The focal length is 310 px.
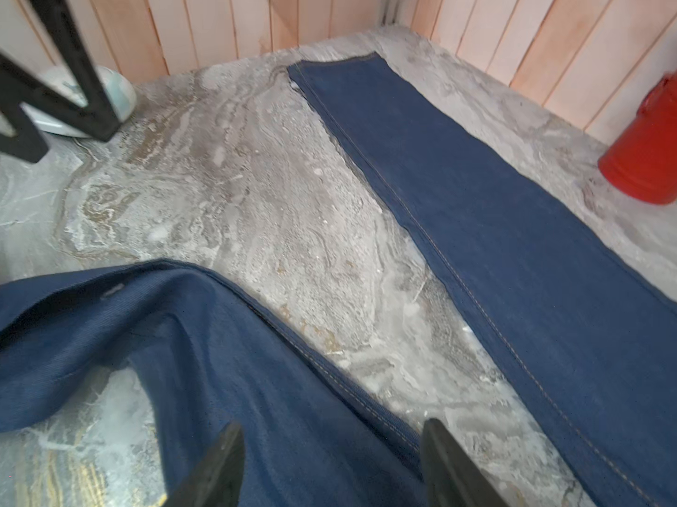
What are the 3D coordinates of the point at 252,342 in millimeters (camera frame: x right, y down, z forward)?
(-60, 58, 215)

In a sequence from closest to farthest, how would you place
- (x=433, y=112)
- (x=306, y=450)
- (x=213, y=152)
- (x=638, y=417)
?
(x=306, y=450), (x=638, y=417), (x=213, y=152), (x=433, y=112)

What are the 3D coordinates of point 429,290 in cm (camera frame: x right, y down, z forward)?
(8.0, 3.1, 28.0)

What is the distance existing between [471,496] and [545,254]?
312 mm

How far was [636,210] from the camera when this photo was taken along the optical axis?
372mm

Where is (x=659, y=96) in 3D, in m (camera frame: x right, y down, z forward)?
(0.341, -0.156, 0.346)

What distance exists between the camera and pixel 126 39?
0.442m

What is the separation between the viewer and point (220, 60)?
53.7 cm

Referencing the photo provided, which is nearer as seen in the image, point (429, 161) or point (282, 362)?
point (282, 362)

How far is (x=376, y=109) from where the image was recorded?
0.435 meters

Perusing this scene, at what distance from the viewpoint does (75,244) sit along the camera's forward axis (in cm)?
26.9

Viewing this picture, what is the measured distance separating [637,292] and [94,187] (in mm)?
532

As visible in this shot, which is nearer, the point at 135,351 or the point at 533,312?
the point at 135,351

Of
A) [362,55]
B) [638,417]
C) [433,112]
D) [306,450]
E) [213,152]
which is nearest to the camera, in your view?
[306,450]

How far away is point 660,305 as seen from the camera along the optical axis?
29.5cm

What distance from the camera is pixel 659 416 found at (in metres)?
0.236

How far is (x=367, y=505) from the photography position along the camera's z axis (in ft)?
0.599

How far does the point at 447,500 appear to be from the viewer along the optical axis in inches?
3.05

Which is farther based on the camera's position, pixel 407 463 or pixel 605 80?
pixel 605 80

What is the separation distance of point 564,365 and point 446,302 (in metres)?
0.098

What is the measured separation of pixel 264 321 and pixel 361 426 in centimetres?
9.7

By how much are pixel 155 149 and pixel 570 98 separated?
1.921 feet

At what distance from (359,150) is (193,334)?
0.868 feet
